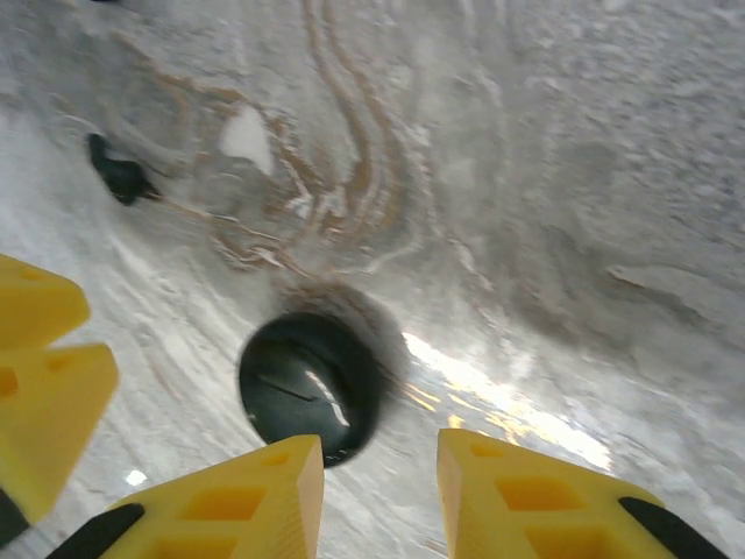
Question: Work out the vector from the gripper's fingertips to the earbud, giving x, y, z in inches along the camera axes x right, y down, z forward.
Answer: (-3.6, -2.8, 2.6)

